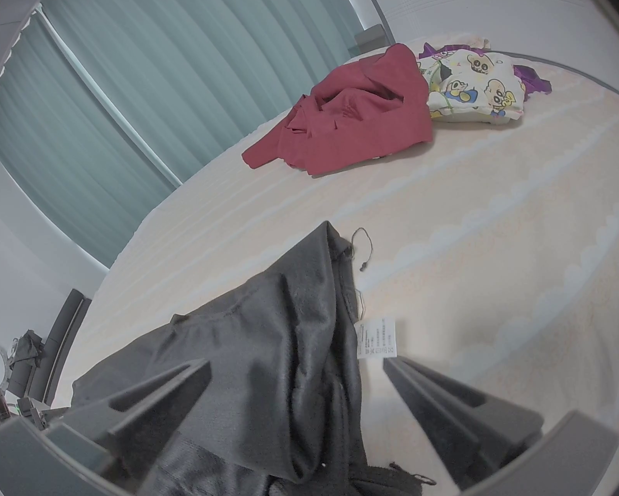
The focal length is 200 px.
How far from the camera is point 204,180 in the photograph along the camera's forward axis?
72.0 centimetres

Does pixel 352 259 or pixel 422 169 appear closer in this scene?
pixel 352 259

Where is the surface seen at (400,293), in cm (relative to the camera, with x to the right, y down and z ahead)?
(5.7, 2.8, 11.8)

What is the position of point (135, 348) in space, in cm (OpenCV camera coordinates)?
(-23.3, 13.3, 19.1)

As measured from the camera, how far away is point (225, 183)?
0.49 meters

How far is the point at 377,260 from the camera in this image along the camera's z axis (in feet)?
0.46

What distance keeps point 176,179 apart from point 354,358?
70.12 inches

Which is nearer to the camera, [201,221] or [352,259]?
[352,259]

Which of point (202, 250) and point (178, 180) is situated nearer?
point (202, 250)

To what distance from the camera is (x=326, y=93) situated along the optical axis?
321 millimetres

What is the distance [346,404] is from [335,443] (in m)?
0.02

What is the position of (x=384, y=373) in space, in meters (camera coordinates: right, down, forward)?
(0.041, 0.066, 0.093)

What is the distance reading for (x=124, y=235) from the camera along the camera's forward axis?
5.102ft

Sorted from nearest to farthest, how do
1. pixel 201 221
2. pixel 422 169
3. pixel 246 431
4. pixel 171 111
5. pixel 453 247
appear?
pixel 246 431 → pixel 453 247 → pixel 422 169 → pixel 201 221 → pixel 171 111

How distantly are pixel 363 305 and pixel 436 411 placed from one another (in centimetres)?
7.7

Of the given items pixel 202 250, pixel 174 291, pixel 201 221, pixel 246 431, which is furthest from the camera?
pixel 201 221

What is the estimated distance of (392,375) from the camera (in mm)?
79

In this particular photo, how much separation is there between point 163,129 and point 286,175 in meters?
1.49

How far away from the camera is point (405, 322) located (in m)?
0.11

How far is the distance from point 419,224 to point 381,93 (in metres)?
0.24

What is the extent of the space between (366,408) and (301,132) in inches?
13.40

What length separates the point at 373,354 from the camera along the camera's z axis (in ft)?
0.27

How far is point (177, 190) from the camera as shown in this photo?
1.06 m
